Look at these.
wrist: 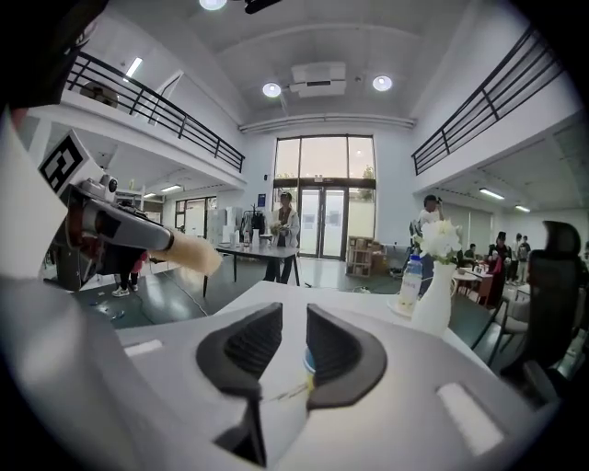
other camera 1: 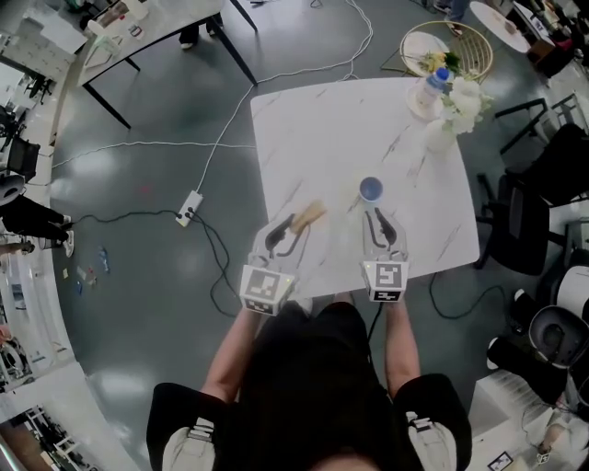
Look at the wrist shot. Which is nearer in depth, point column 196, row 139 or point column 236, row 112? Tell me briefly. Looks like point column 196, row 139.
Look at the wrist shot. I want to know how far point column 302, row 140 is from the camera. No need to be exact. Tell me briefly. 4.5 m, roughly.
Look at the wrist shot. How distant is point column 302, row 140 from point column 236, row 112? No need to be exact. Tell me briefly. Roughly 2.6 m.
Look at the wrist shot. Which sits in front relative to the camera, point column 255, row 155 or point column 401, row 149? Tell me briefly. point column 401, row 149
